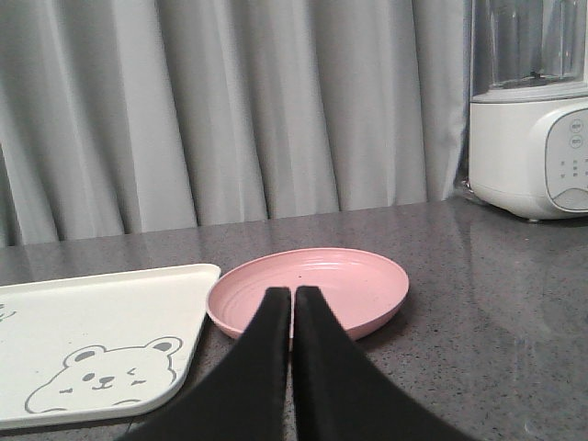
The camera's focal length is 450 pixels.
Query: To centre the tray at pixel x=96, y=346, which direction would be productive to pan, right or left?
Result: left
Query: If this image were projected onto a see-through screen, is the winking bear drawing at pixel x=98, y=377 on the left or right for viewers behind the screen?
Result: right
